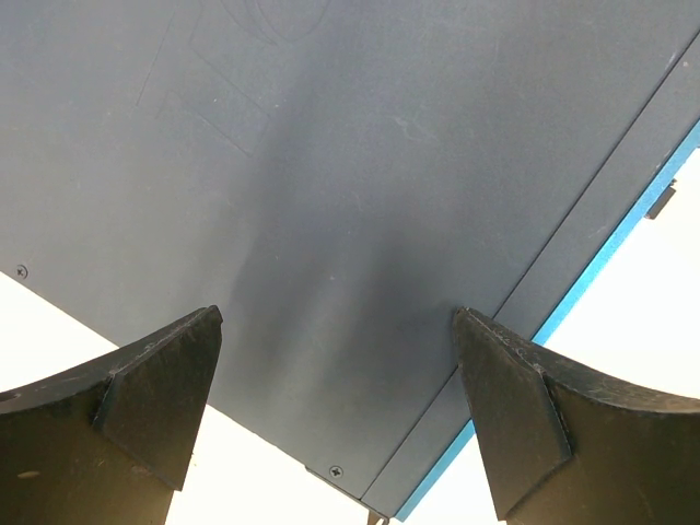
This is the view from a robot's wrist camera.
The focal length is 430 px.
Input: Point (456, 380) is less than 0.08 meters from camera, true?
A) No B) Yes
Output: A
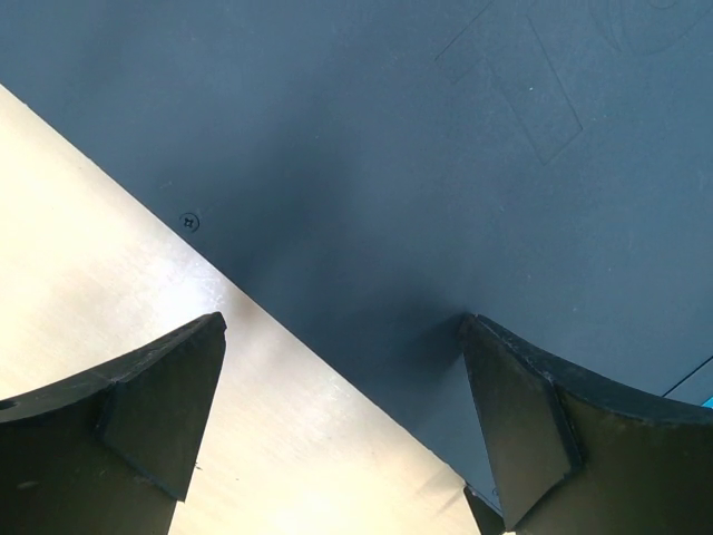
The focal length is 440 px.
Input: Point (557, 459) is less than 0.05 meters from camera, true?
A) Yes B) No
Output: B
